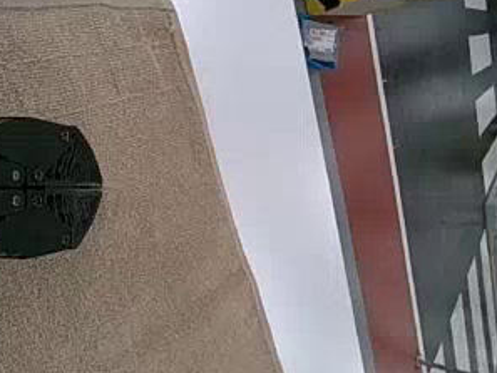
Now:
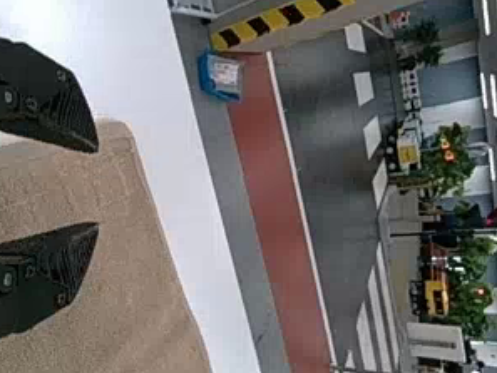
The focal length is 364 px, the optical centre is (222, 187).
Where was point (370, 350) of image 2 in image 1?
[465, 348]
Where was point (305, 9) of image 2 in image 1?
out of view
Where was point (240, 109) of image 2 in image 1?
[334, 79]
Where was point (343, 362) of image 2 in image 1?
[433, 357]
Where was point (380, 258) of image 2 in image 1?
[484, 248]
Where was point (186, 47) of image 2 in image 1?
hidden
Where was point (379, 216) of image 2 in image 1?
[486, 202]
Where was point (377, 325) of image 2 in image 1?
[474, 322]
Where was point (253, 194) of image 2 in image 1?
[344, 172]
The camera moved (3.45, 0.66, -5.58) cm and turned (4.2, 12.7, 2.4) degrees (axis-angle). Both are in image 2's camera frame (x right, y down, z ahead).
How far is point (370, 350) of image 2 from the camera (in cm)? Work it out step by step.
In image 1: (465, 348)
Lens distortion: small
Corrected for the turn = (465, 348) rotated by (-4.2, -12.7, -2.4) degrees = (374, 352)
Parallax in x = 374 - 370 = 4 px, too small to triangulate
Depth by eye ≈ 471.7 cm
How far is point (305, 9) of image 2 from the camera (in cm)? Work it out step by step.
In image 1: out of view, so can't triangulate
Depth by eye ≈ 182.3 cm
